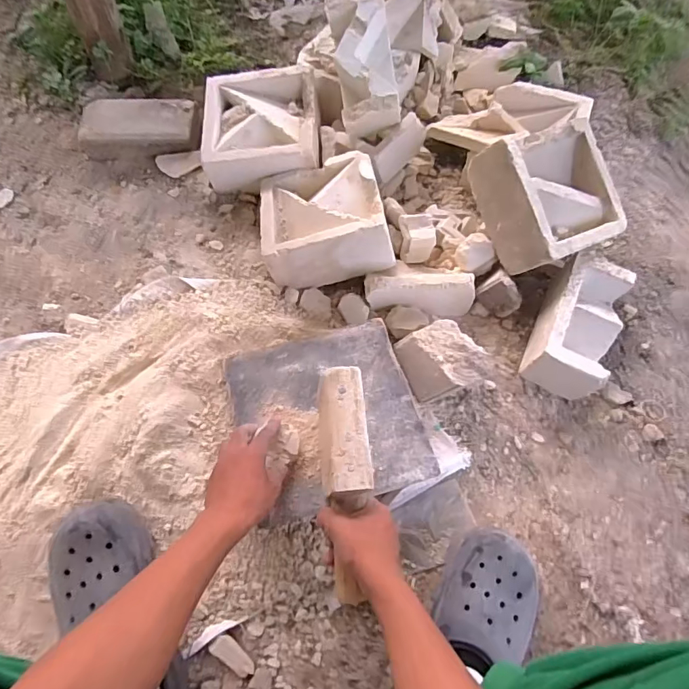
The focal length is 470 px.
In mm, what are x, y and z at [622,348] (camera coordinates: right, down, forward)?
(460, 6, 781)

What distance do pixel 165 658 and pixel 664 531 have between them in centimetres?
66.3

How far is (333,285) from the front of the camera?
2.647 ft

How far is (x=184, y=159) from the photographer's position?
35.14 inches

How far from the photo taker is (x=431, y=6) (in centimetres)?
96.0

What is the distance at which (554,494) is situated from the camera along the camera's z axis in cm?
68.6

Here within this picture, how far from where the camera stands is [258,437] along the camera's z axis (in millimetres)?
558

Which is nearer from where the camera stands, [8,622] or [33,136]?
[8,622]

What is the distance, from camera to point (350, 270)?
77.6cm

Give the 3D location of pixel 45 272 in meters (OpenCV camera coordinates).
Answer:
(-0.513, -0.123, 0.812)

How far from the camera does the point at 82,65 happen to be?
3.209ft

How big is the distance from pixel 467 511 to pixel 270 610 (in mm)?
295

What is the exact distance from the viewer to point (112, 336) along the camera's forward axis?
712mm

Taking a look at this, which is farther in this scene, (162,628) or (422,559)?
(422,559)

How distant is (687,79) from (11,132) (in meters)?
1.669

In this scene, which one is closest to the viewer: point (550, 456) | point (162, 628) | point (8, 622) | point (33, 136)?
point (162, 628)

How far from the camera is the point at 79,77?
97.5cm

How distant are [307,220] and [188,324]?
0.256 metres

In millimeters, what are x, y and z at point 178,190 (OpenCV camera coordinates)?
(-313, -290, 889)

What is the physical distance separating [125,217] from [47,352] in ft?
0.945

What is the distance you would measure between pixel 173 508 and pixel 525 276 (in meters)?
0.697

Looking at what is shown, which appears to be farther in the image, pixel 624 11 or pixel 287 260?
pixel 624 11

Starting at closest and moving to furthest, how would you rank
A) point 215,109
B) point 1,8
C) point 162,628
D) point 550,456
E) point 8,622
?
point 162,628, point 8,622, point 550,456, point 215,109, point 1,8
